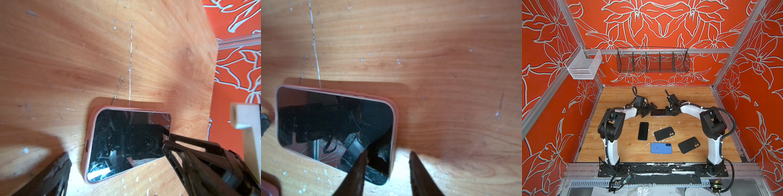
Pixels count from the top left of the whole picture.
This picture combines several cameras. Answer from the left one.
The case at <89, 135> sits 39 mm from the gripper's fingertips.
